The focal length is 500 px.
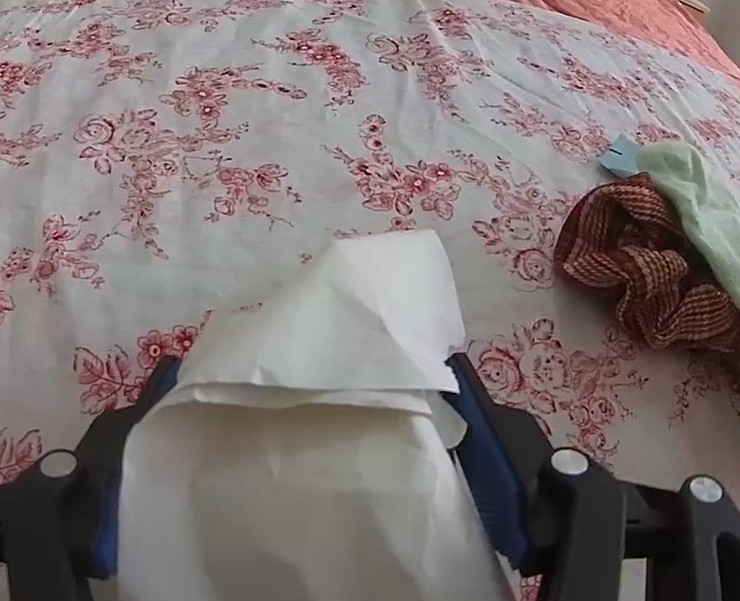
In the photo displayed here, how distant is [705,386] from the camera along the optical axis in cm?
15.3

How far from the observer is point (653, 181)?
14.8cm

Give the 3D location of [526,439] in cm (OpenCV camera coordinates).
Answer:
(2.8, 2.5, 8.5)

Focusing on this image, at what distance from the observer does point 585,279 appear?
0.15m

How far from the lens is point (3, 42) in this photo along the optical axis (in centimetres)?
19.4

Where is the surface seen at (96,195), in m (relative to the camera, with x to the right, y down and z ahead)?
(-0.094, -0.035, 0.150)

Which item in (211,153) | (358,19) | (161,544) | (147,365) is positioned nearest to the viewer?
(161,544)

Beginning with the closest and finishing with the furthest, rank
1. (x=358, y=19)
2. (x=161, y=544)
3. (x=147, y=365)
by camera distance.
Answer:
1. (x=161, y=544)
2. (x=147, y=365)
3. (x=358, y=19)

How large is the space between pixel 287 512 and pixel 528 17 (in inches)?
13.79

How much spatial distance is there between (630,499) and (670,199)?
0.11 metres

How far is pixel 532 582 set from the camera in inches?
4.44

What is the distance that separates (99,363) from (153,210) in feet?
0.19

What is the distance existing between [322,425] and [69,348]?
85 mm

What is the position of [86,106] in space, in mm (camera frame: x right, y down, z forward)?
(-119, -81, 175)

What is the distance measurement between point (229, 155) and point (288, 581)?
5.79 inches

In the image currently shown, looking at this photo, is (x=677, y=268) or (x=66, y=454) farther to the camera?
(x=677, y=268)

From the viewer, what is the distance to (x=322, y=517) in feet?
0.24

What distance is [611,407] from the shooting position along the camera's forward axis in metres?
0.14

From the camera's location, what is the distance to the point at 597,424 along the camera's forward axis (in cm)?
13.9

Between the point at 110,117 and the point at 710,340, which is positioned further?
the point at 110,117

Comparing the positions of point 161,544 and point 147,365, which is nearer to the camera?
point 161,544

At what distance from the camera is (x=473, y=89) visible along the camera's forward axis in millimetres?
225

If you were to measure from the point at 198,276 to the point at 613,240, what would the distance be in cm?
13.4
